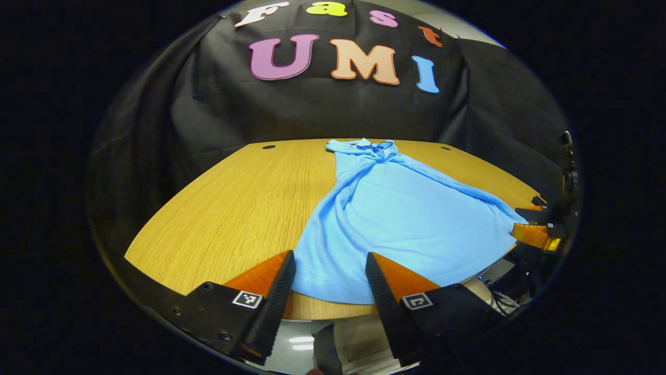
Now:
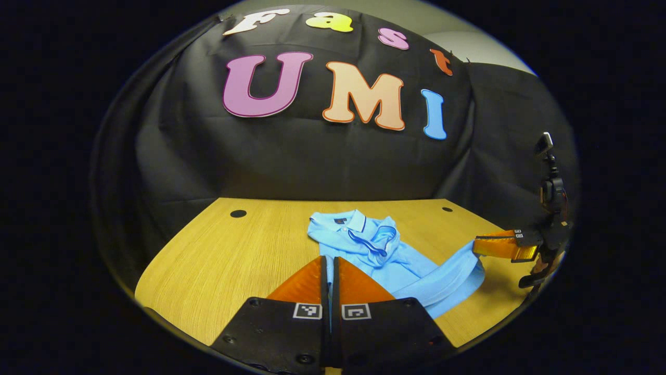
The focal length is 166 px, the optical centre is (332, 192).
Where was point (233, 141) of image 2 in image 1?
[263, 98]
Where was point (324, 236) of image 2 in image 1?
[338, 147]
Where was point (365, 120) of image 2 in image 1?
[365, 76]
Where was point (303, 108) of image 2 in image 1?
[316, 71]
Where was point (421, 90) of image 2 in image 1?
[412, 56]
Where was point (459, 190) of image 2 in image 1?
[460, 137]
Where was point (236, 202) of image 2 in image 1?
[265, 143]
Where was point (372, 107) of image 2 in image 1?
[370, 68]
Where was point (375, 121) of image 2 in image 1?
[374, 78]
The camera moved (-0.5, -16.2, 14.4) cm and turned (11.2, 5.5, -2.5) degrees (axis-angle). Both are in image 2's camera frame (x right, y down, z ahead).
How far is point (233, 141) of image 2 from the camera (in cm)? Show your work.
Match in image 1: (263, 98)
Lens distortion: too large to triangulate
Depth ≈ 45.4 cm
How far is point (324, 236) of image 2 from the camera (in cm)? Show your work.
Match in image 1: (338, 147)
Lens distortion: too large to triangulate
Depth ≈ 35.9 cm
